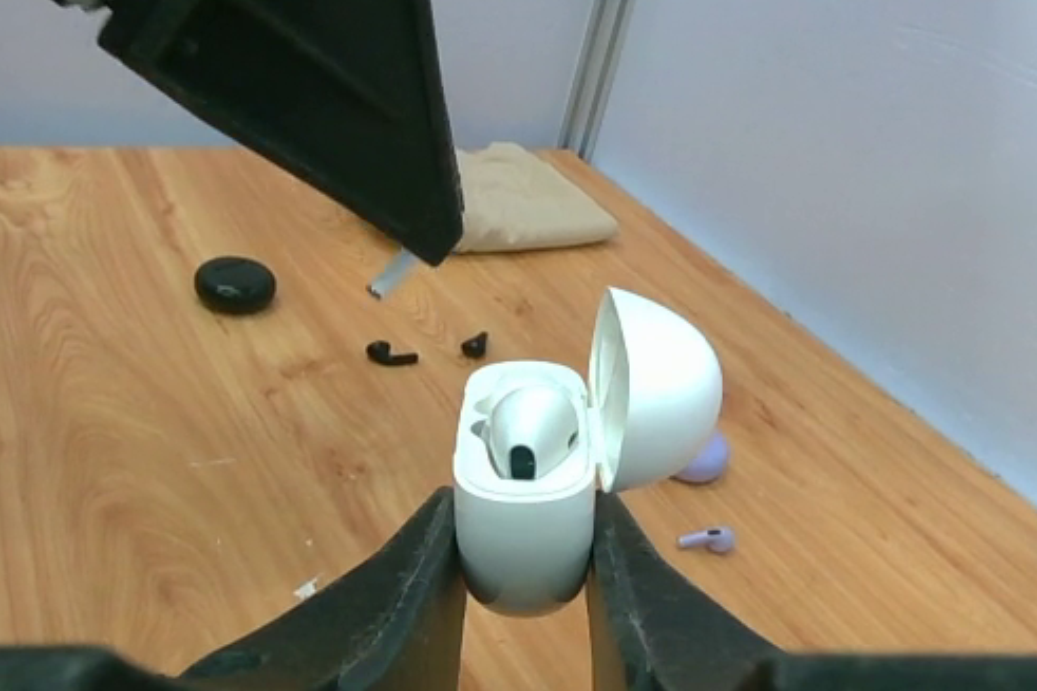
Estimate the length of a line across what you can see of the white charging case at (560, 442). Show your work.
Actual size ≈ 4.9 cm
Opposite edges: (463, 556), (673, 311)
Size in the image = √((673 − 463)² + (556 − 311)²) = 323 px
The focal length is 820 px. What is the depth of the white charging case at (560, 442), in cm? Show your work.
Depth = focal length × actual size / size in the image = 820 × 4.9 / 323 = 12.4 cm
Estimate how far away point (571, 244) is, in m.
0.71
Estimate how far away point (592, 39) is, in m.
0.88
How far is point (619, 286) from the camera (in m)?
0.69
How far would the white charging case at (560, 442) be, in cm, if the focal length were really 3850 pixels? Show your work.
Depth = focal length × actual size / size in the image = 3850 × 4.9 / 323 = 58.4 cm
